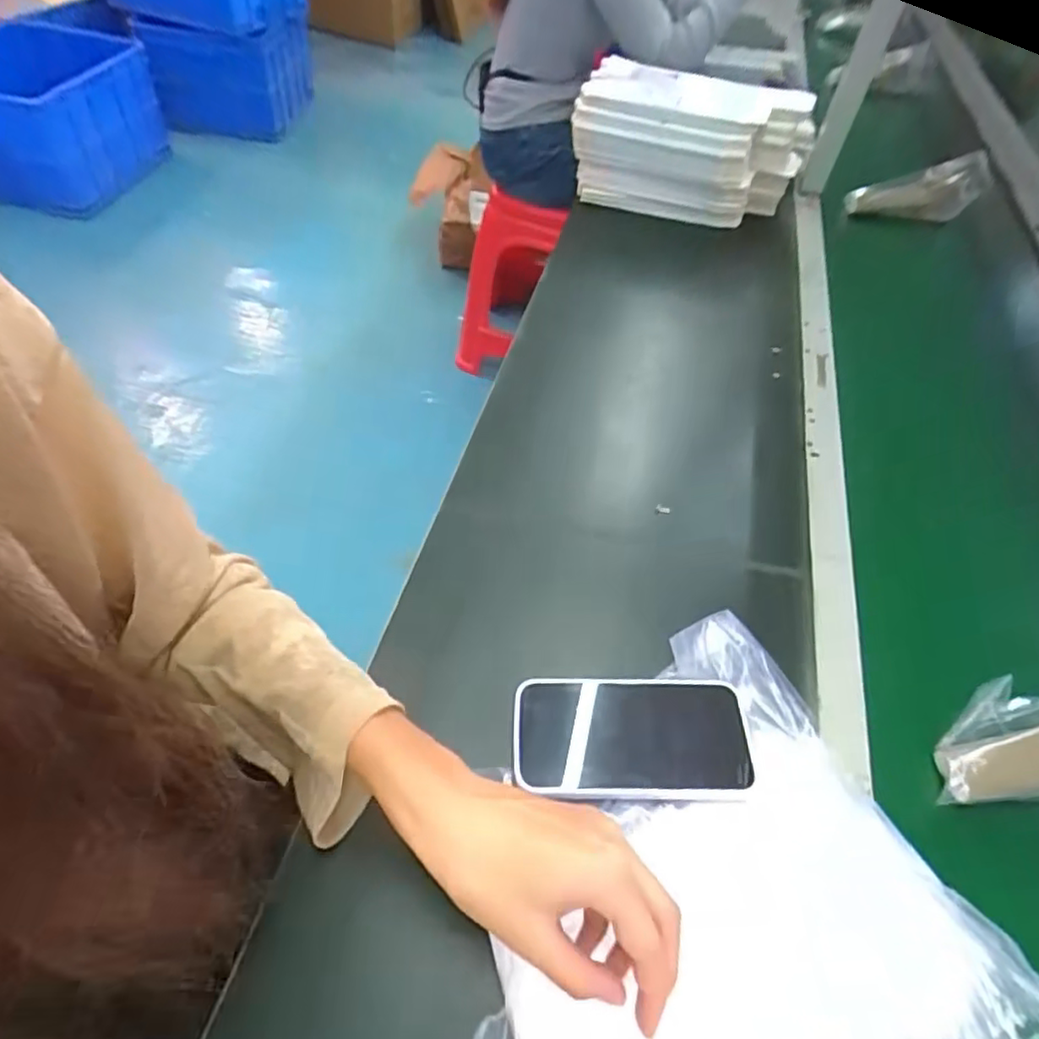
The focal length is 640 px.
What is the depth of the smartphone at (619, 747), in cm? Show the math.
Edges: (513, 743), (749, 743)
Actual span parallel to the image plane ≈ 15.3 cm
Span in the image = 749 - 513 = 236 px
Depth = focal length × actual span / span in the image = 640 × 15.3 / 236 = 41.5 cm
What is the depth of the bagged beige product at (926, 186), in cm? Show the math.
Edges: (848, 215), (990, 170)
Actual span parallel to the image plane ≈ 20.7 cm
Span in the image = √((990 - 848)² + (215 - 170)²) = 149 px
Depth = focal length × actual span / span in the image = 640 × 20.7 / 149 = 88.9 cm
